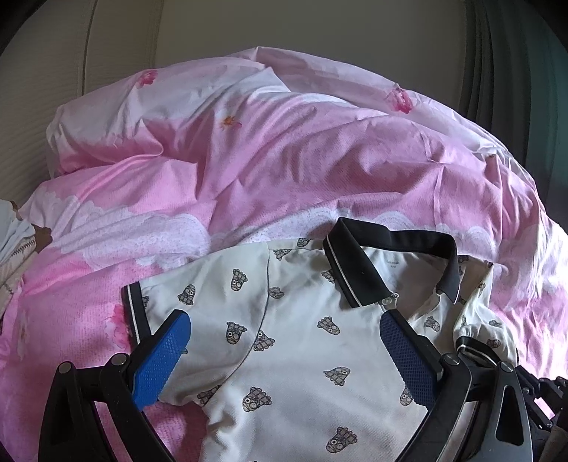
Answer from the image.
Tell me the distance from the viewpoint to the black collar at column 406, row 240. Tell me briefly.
It's roughly 26.5 centimetres from the lens.
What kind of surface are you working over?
I'm working over a bed covered with rumpled pink and white floral bedding.
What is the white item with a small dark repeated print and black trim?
A collared shirt
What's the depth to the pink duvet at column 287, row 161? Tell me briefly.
It's about 35.5 centimetres away.
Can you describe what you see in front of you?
A white shirt with a small repeated print and dark trim lies spread out on pink and white floral bedding, with black gripper fingers with blue pads reaching in from below.
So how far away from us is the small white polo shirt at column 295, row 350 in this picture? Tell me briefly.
Roughly 16.3 centimetres.
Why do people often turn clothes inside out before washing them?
It helps protect the colours and prints on the outside from fading and rubbing.
